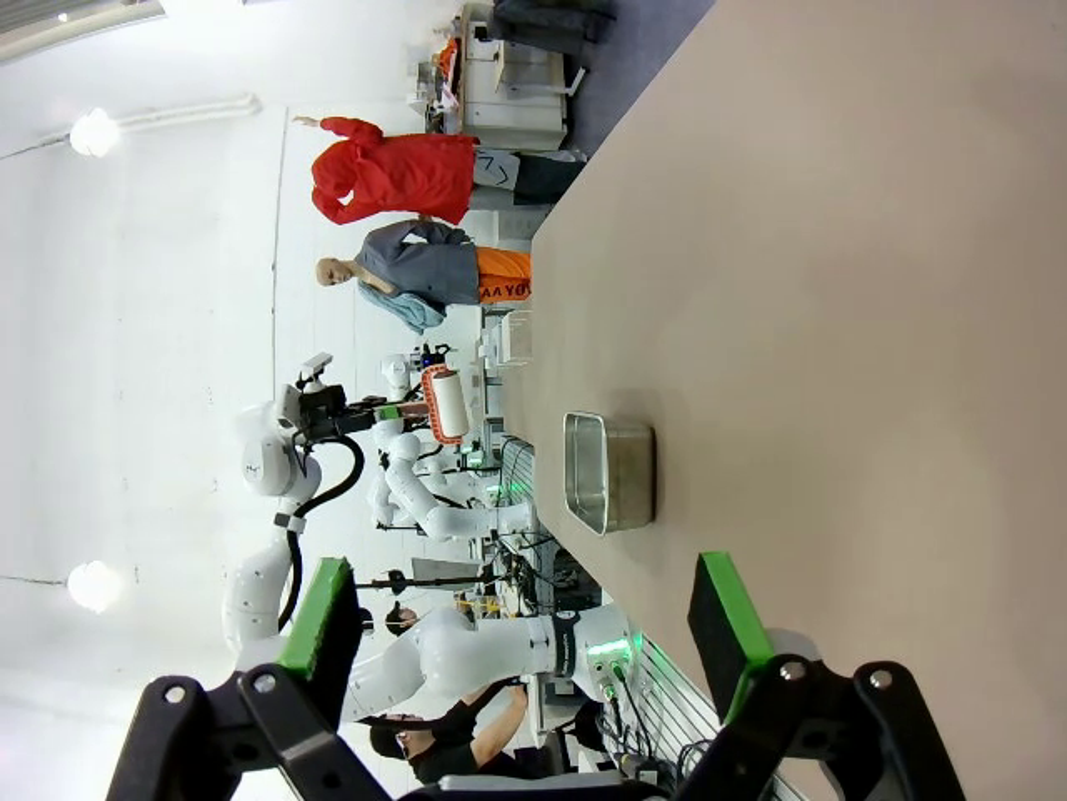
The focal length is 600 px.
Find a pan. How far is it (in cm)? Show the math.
Pixel: (609, 473)
Endpoints: (610, 418), (610, 531)
Size in the image = 531 - 418 = 113 px
Real size ≈ 11.4 cm
Distance from the camera = focal length * real size / size in the image = 600 * 11.4 / 113 = 60.5 cm
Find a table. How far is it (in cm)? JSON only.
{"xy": [834, 251], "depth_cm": 32.0}
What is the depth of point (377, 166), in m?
3.004
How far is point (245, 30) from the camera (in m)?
3.227
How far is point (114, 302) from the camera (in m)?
3.782
